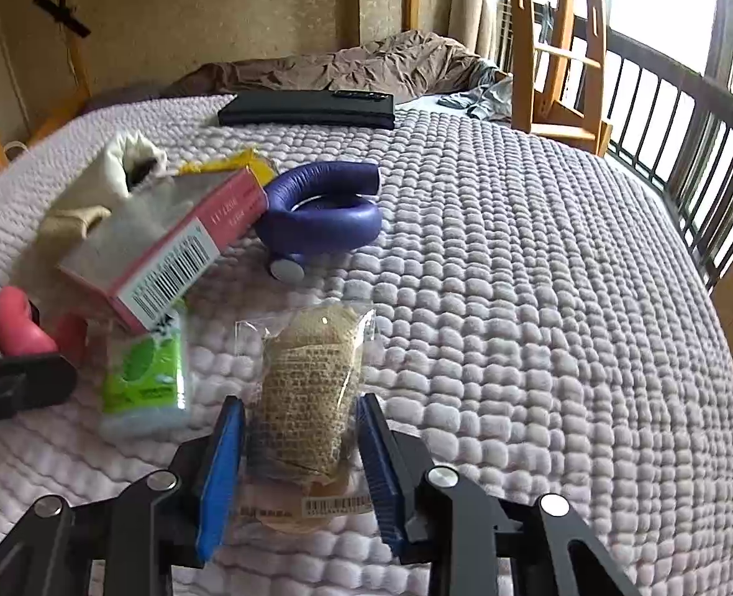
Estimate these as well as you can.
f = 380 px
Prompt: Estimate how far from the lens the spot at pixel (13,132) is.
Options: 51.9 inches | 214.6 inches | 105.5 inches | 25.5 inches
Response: 51.9 inches

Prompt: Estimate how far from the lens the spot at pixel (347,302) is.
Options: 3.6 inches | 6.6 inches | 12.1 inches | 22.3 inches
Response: 6.6 inches

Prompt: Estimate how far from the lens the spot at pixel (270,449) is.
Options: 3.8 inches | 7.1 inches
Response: 3.8 inches

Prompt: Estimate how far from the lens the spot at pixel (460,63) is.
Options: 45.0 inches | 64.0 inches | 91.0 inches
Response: 64.0 inches

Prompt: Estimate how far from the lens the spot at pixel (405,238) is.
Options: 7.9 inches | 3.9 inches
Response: 7.9 inches

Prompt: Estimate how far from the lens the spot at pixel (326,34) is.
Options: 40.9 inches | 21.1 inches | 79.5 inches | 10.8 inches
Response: 79.5 inches

